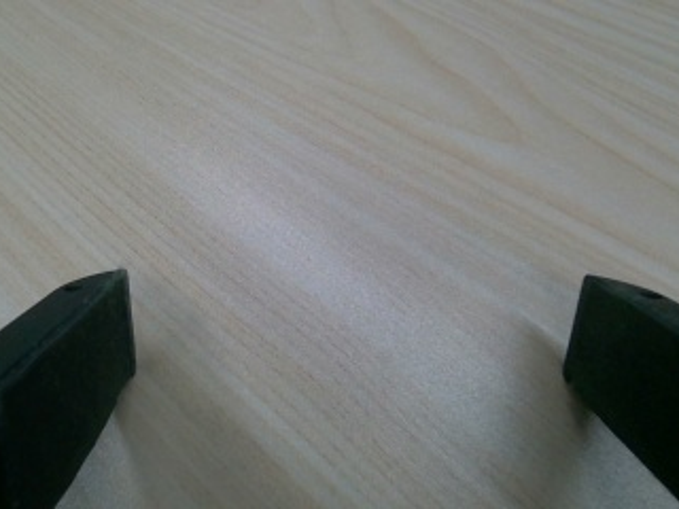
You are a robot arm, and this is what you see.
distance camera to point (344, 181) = 12.2 cm
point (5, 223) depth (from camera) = 11.0 cm
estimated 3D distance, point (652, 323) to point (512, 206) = 5.5 cm
